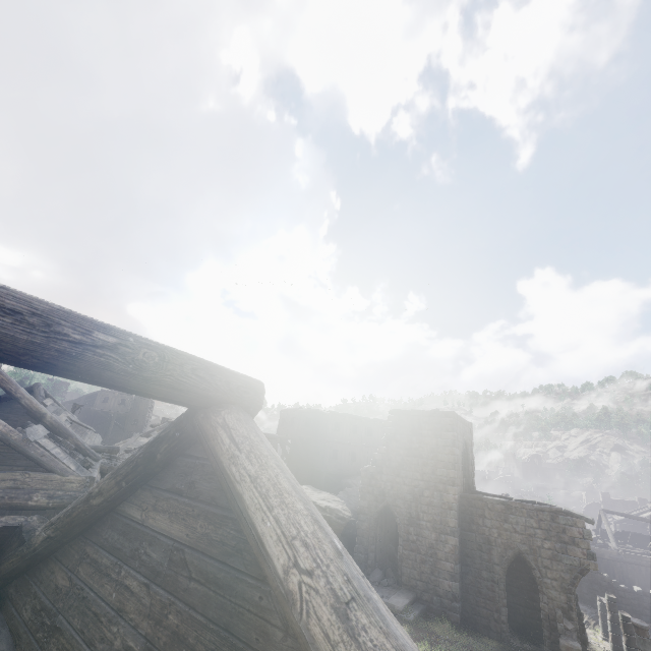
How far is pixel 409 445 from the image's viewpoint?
2062cm

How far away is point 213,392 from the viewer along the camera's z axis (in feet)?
9.11

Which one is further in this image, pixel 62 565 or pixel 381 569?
pixel 381 569

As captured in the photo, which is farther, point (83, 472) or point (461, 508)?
point (461, 508)

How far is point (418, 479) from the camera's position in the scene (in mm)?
19609

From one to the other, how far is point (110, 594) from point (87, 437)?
20.6 m

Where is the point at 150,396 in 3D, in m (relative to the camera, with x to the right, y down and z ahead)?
(-1.37, 0.55, 2.54)

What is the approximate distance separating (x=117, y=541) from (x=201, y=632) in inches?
56.7

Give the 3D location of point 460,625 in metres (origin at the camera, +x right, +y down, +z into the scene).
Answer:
(6.83, 15.17, 16.48)

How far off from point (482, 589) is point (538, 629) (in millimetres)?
4328

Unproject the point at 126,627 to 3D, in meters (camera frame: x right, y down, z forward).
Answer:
(-1.51, 2.28, 2.46)

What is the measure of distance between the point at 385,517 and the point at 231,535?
2199 centimetres

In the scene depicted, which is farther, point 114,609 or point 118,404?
point 118,404

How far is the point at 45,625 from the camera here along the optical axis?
3119mm

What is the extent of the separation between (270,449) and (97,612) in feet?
6.81

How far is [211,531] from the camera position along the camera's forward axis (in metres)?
2.35

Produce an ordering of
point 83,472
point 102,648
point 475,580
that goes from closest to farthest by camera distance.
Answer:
1. point 102,648
2. point 83,472
3. point 475,580

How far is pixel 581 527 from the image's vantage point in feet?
52.3

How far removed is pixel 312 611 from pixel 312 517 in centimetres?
50

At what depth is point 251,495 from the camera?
209 cm

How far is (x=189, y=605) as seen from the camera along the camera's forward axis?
2195 mm

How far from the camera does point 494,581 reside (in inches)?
668

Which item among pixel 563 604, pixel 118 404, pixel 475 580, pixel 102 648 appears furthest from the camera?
pixel 118 404
